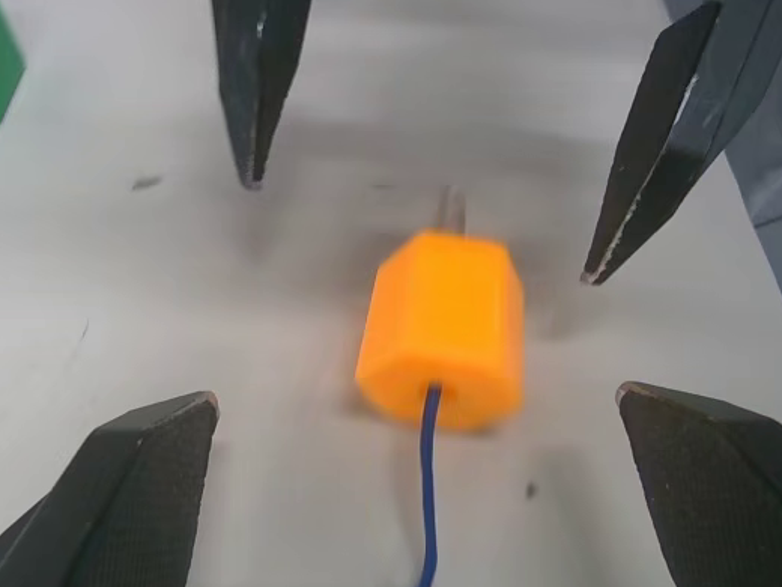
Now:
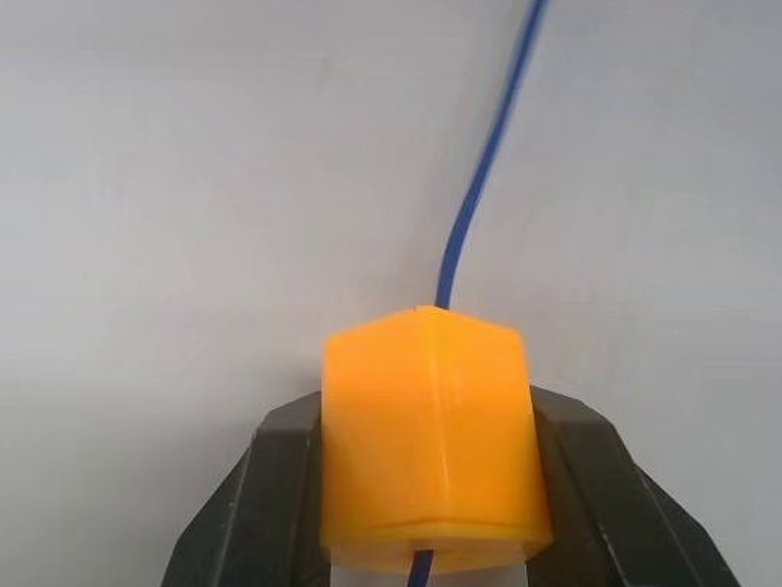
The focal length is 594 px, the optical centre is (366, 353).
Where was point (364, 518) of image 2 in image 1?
moved
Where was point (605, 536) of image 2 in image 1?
on the gripper
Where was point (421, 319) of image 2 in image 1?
moved
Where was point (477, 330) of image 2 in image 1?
moved
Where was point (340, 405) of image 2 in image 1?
moved
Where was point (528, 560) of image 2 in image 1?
on the gripper
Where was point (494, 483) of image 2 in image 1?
moved
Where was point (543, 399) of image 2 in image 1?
on the gripper
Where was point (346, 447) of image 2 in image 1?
moved
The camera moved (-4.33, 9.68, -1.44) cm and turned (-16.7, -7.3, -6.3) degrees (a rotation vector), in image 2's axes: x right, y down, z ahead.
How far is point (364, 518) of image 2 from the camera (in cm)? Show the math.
Match in image 1: it moved, so can't triangulate
Depth by eye: about 7.2 cm
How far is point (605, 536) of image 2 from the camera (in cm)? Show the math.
Match in image 1: it moves with the camera, so can't triangulate
Depth by eye: about 6.2 cm
